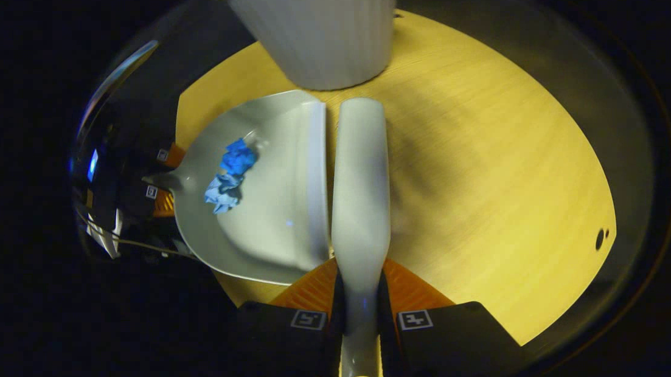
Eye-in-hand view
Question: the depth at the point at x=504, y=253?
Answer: 15.6 cm.

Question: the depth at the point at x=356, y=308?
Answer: 9.1 cm.

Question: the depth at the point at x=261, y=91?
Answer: 23.8 cm.

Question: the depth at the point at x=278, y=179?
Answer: 22.0 cm.

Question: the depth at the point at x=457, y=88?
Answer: 19.0 cm.

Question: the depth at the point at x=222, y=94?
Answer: 25.5 cm.

